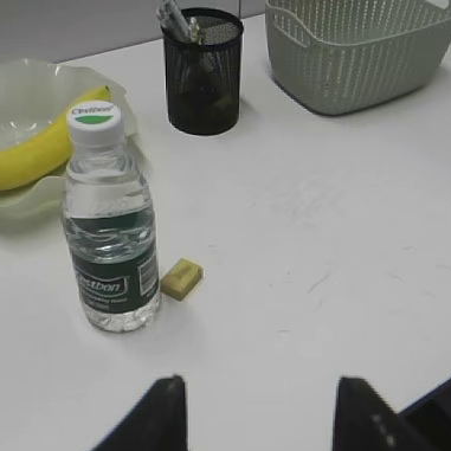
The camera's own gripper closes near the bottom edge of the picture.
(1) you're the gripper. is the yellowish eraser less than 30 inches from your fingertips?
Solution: yes
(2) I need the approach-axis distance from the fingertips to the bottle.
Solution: 9.5 inches
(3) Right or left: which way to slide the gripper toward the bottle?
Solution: left
